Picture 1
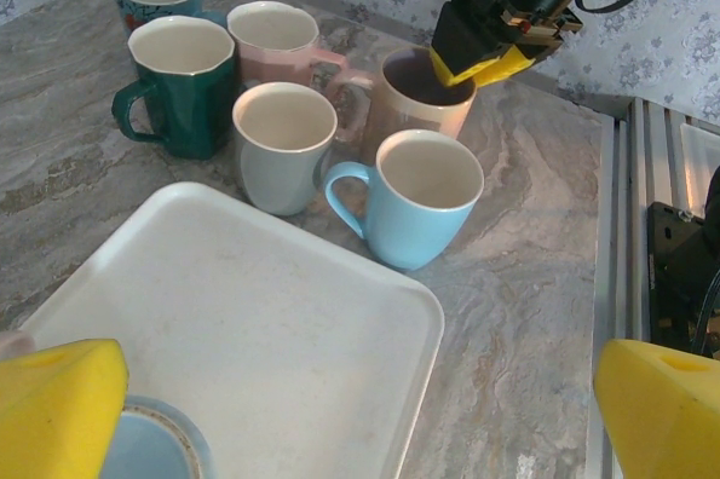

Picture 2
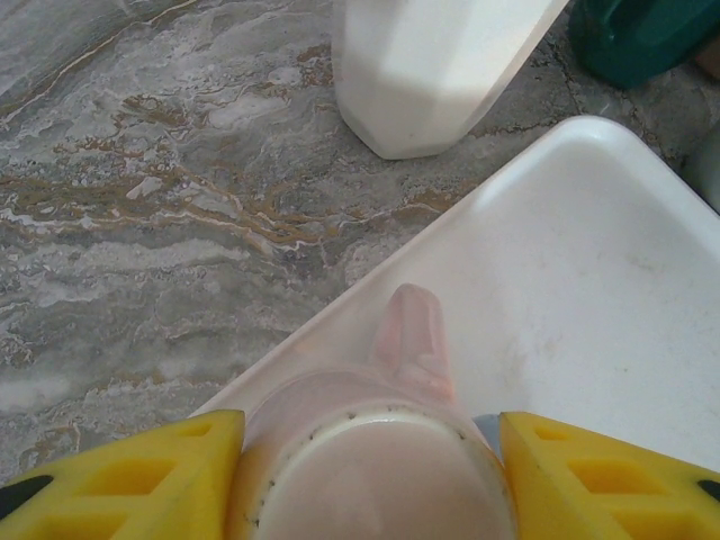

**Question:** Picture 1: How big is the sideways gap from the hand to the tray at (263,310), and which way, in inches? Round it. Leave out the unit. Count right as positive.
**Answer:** -3

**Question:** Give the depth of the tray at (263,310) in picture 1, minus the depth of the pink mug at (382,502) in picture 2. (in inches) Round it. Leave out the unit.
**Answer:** 11

